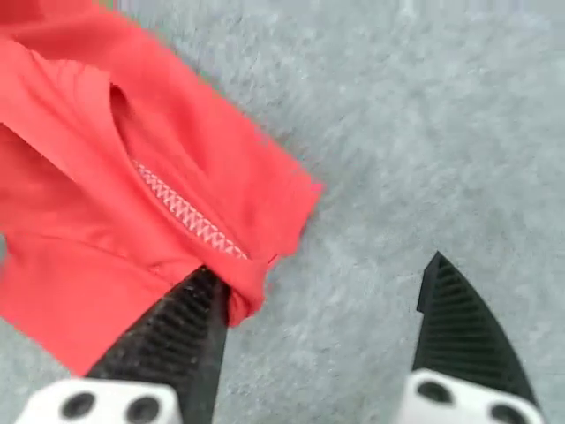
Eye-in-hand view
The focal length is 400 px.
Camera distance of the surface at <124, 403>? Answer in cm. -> 7.2 cm
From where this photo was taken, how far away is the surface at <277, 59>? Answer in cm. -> 28.0 cm
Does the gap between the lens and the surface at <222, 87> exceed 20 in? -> Nope
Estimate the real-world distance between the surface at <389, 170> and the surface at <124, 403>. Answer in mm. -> 262 mm
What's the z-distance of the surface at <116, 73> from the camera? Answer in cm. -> 22.8 cm
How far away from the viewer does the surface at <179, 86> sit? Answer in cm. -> 22.9 cm
